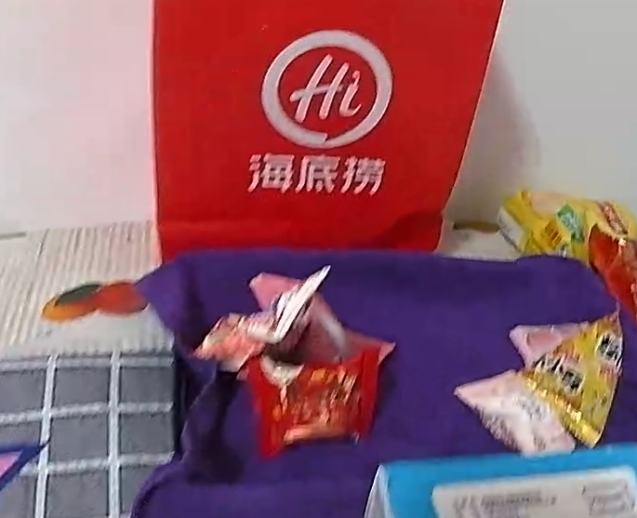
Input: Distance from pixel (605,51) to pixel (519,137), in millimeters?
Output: 140 millimeters
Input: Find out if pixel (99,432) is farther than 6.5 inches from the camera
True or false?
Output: True
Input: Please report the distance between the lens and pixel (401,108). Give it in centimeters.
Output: 39.2 centimeters
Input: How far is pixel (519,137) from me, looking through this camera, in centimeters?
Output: 56.9 centimeters
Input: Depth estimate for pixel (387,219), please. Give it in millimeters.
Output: 442 millimeters
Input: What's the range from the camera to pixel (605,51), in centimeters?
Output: 52.8 centimeters
